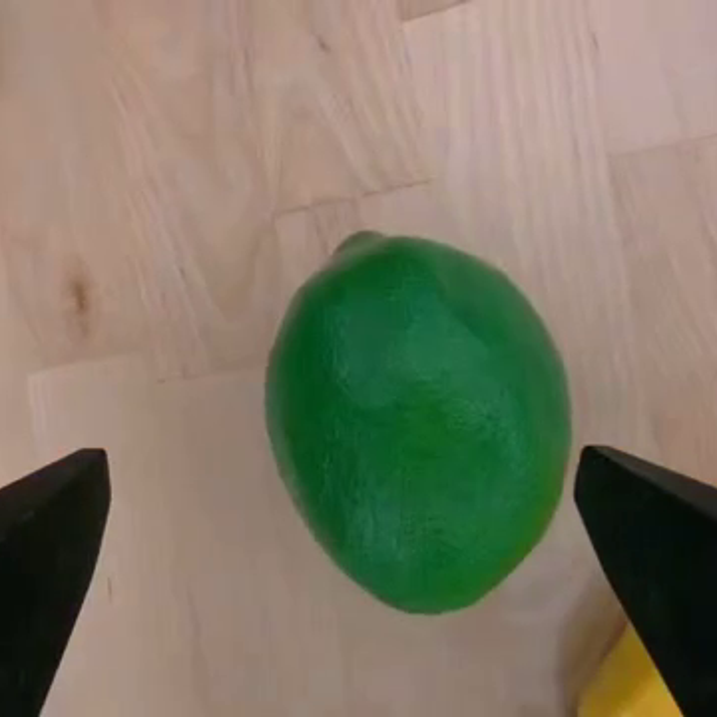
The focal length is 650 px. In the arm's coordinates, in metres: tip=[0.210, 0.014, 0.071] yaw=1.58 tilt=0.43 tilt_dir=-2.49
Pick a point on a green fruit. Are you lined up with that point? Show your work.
Green fruit: pixel (417, 369)
Going straight down, the gripper lands at: (355, 456)
Offset right in the picture ≈ 0.011 m
Offset up in the picture ≈ 0.017 m
Picture right, in the arm's axes = (cos(yaw), sin(yaw)) = (cos(1.58), sin(1.58)) = (-0.009, 1.000)
Picture up, in the arm's axes = (-sin(yaw), cos(yaw)) = (-1.000, -0.009)
Move = offset right × picture right + offset up × picture up = 0.011 × (-0.009, 1.000) + 0.017 × (-1.000, -0.009) = (-0.017, 0.011) m
Target = tip + move = (0.210, 0.014) + (-0.017, 0.011) = (0.193, 0.025) m
Distance to move = √((-0.017)² + 0.011²) = 0.02025 m
Lined up (within 0.02 m)? 0.02025 ≥ 0.02, so no
